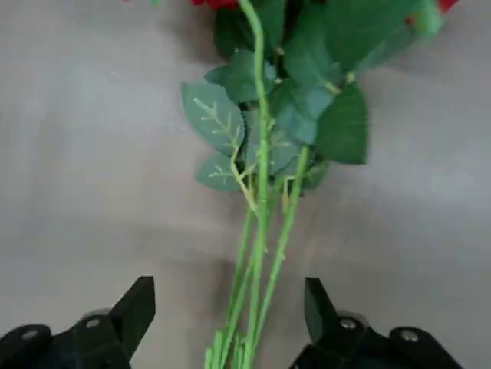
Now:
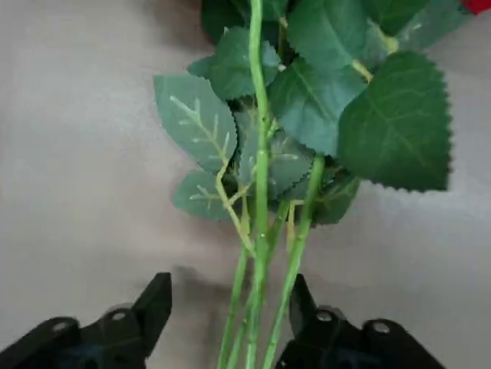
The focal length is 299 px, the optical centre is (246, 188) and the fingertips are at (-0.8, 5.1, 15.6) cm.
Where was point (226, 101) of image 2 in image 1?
[237, 103]
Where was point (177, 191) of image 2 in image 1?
[199, 170]
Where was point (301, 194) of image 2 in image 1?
[292, 172]
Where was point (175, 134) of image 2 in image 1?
[197, 127]
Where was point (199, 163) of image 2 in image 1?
[217, 148]
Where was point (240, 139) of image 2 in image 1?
[247, 131]
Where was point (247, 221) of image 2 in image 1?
[252, 192]
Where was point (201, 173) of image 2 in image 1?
[218, 156]
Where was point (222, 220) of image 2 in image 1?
[232, 193]
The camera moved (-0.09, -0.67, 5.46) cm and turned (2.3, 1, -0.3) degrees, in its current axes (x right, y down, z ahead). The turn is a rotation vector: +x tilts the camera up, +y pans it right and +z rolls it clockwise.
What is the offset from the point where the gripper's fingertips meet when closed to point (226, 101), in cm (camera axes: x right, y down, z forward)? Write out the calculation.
In image 1: (237, 103)
Lens distortion: small
Without the rotation = (237, 103) rotated by (-2.3, -1, 0.3) degrees = (232, 116)
Shift in y = 116 - 101 = 15 px
Pixels from centre = 116 - 188 = -72 px
Depth = (focal length * move down - pixels from centre * move ahead) / shift = (299 * (-0.67) - (-72) * 5.46) / 15 = (-200.33 - (-393.12)) / 15 = 192.79 / 15 = 12.9 cm
Right of the camera = (x - centre x) * depth / focal length = (226 - 246) * 12.9 / 299 = -0.9 cm
Down from the camera = (y - centre y) * depth / focal length = (101 - 188) * 12.9 / 299 = -3.8 cm
From the fingertips = (right, down, depth) - fingertips = (-0.9, -3.8, 12.9) - (-0.8, 5.1, 15.6) = (-0.1, -8.9, -2.7) cm
If I closed now, would that point be between the fingertips? no
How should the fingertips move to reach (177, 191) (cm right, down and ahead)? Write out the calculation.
In image 1: (199, 170)
Lens distortion: small
Without the rotation = (199, 170) rotated by (-2.3, -1, 0.3) degrees = (194, 182)
Shift in x = 194 - 177 = 17 px
Pixels from centre = 194 - 246 = -52 px
Depth = (focal length * move right - pixels from centre * move ahead) / shift = (299 * (-0.09) - (-52) * 5.46) / 17 = (-26.91 - (-283.92)) / 17 = 257.01 / 17 = 15.1 cm
Right of the camera = (x - centre x) * depth / focal length = (177 - 246) * 15.1 / 299 = -3.5 cm
Down from the camera = (y - centre y) * depth / focal length = (191 - 188) * 15.1 / 299 = 0.2 cm
From the fingertips = (right, down, depth) - fingertips = (-3.5, 0.2, 15.1) - (-0.8, 5.1, 15.6) = (-2.7, -4.9, -0.5) cm
If I closed now, would that point be between the fingertips? no
